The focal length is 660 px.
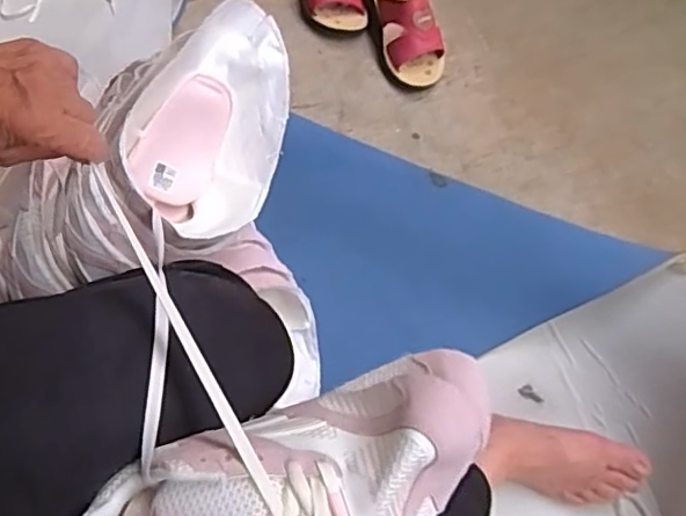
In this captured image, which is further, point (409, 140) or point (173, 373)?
point (409, 140)

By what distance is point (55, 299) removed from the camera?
40.7 centimetres

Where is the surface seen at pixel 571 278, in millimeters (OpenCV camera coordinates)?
(236, 19, 822)

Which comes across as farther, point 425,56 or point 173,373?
point 425,56

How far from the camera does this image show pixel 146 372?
0.38 m

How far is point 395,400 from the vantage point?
0.40m

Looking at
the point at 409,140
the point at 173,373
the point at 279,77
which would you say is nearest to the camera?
the point at 173,373

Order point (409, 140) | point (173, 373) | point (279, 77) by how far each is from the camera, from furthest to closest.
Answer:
point (409, 140)
point (279, 77)
point (173, 373)

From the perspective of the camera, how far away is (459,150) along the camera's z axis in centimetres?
96.1

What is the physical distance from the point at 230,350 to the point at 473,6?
2.781 ft

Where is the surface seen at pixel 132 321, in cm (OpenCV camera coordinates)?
(-13.1, 3.9, 39.2)

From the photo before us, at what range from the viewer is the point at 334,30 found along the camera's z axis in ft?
3.25

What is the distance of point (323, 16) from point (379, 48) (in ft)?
0.31

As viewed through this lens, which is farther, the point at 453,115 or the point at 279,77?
the point at 453,115

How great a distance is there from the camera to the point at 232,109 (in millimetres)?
600

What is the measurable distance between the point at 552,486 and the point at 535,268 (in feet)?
0.75

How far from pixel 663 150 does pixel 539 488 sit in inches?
19.82

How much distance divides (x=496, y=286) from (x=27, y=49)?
2.010 feet

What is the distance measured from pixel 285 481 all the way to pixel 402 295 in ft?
1.59

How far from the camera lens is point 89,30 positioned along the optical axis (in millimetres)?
885

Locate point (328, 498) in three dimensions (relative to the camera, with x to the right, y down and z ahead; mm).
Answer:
(-12, 127, 370)

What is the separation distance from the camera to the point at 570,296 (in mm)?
825

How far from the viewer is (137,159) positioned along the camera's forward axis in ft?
1.85
